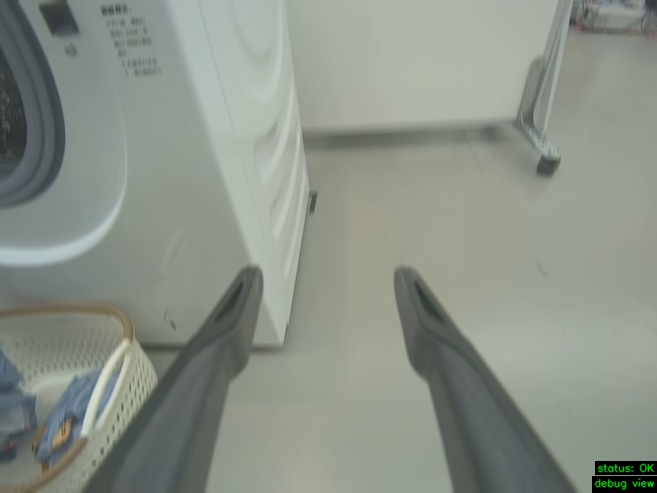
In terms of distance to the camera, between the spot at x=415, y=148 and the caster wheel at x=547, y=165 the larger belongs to the spot at x=415, y=148.
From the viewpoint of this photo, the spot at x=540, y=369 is 498 mm away.
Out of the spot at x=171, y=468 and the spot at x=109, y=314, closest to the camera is the spot at x=171, y=468.
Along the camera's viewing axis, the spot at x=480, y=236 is 735 mm out.
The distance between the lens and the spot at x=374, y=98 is 949 mm.
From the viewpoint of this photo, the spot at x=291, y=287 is 625 mm away.
